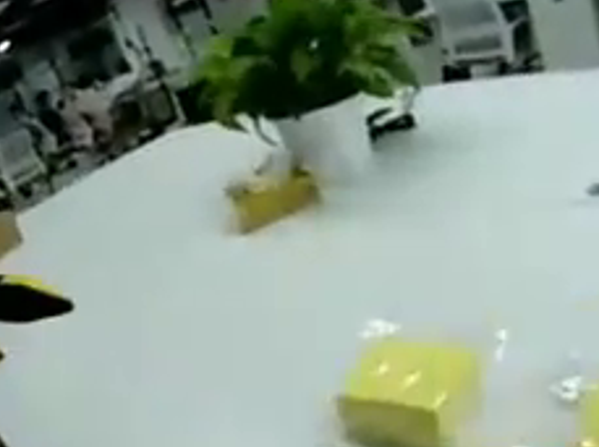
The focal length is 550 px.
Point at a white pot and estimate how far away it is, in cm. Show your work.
Position in the image: (325, 139)
Edges: (294, 158), (366, 133)
Size in pixels = sqrt((366 - 294)^2 + (158 - 133)^2) = 76 px
Real size ≈ 12.4 cm
Depth = focal length * real size / size in pixels = 550 * 12.4 / 76 = 89.7 cm
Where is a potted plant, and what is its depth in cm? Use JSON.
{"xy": [302, 64], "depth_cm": 74.2}
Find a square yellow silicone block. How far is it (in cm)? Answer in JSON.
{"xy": [406, 396], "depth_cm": 33.8}
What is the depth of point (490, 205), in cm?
61.3
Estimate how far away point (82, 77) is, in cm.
551.4
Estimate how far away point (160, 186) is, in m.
1.341
